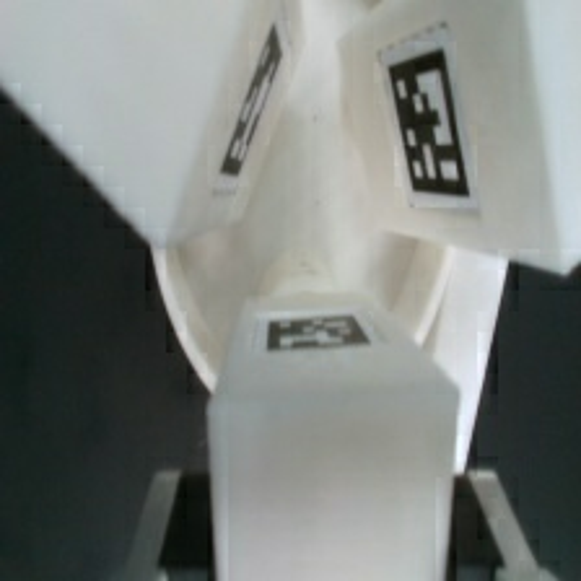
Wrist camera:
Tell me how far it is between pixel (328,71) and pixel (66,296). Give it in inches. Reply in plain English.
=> My estimate is 4.2 inches.
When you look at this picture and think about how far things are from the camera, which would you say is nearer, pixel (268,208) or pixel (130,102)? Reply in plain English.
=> Pixel (130,102) sits closer.
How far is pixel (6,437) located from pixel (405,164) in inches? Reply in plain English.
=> It's about 6.1 inches.
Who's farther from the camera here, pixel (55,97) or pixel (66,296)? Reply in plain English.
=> Pixel (66,296) lies farther out.
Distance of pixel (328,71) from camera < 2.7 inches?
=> no
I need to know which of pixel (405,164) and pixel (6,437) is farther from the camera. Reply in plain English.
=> My answer is pixel (6,437).
